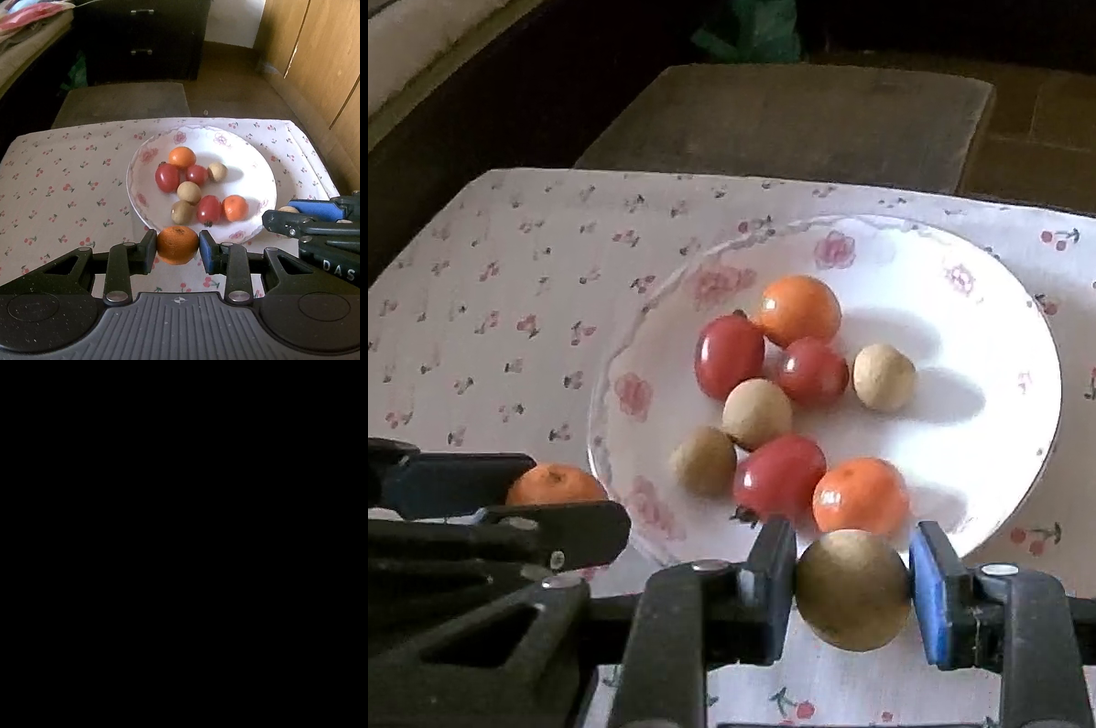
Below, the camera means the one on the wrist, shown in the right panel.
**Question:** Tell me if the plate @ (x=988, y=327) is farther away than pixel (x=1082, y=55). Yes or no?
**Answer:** no

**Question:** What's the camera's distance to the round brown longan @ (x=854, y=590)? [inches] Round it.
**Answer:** That's 5 inches.

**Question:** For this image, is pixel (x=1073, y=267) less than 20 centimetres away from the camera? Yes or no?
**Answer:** no

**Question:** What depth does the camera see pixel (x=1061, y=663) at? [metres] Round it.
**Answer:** Close to 0.06 metres.

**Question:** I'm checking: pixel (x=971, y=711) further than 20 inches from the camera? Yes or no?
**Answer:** no

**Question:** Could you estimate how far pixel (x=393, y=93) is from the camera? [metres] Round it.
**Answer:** Depth: 0.45 metres.

